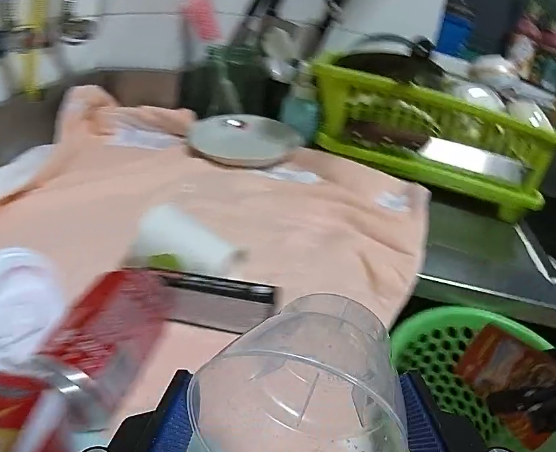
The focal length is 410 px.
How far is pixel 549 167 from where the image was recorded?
2.650ft

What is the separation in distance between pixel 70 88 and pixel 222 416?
651 mm

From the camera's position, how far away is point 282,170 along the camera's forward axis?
0.630 meters

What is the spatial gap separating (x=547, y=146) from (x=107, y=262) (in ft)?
2.070

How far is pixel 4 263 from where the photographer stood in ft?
0.772

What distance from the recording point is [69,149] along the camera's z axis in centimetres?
56.8

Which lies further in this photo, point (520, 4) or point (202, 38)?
point (520, 4)

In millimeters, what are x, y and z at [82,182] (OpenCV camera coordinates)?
(-266, -65, 509)

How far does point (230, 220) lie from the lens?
0.469m

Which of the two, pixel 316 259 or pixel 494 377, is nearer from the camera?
pixel 494 377

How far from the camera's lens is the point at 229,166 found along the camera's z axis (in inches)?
23.78

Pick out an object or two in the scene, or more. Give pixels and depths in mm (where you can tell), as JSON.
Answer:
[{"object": "peach cloth", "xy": [295, 218], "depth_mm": 489}, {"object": "clear plastic cup", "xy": [302, 402]}, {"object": "white lid", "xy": [12, 303], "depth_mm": 232}, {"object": "white paper cup", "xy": [183, 237], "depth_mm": 332}, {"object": "red can", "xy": [97, 336], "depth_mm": 218}]

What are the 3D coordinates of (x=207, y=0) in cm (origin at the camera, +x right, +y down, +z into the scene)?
(-12.7, -40.0, 63.5)

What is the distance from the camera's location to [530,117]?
536 millimetres

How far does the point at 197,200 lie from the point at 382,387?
428mm

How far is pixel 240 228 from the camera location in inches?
17.93

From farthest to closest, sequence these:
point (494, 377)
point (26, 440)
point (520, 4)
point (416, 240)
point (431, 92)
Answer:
point (520, 4)
point (431, 92)
point (416, 240)
point (494, 377)
point (26, 440)

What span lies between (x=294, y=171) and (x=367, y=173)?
0.368ft
